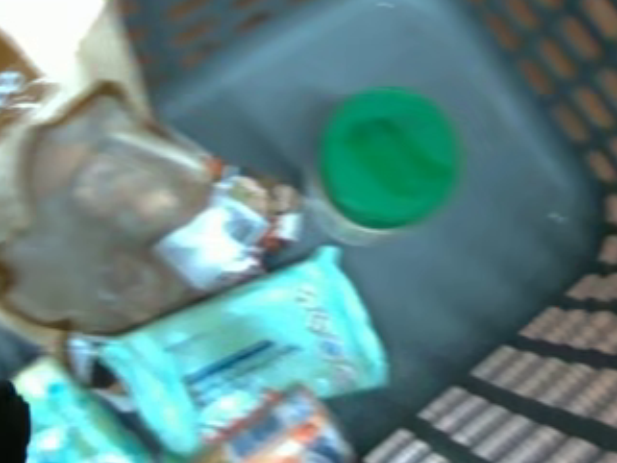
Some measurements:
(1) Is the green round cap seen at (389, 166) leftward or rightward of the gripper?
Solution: Right
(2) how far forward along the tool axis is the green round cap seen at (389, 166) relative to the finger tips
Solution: 19.8 centimeters
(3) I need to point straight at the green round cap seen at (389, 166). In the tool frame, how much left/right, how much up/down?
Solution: Right: 2.0 centimeters, down: 4.4 centimeters
